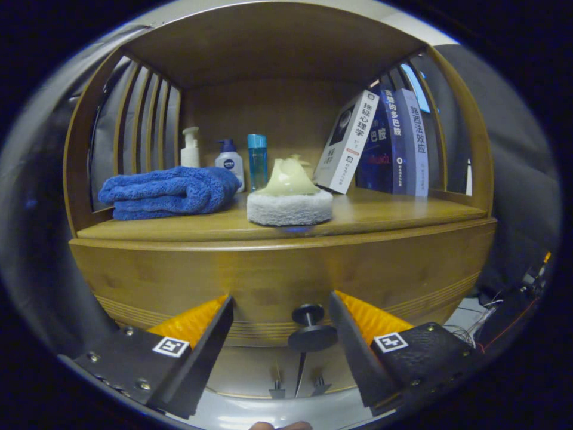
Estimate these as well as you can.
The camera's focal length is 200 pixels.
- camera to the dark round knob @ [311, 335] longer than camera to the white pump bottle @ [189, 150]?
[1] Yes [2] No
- 2
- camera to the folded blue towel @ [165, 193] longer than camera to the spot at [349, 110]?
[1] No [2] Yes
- 1
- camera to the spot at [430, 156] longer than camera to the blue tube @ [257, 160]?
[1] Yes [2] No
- 2
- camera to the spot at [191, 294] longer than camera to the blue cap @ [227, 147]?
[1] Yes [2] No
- 2
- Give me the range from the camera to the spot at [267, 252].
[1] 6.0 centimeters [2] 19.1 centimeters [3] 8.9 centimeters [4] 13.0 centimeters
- 4
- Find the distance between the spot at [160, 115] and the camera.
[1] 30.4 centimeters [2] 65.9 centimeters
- 1
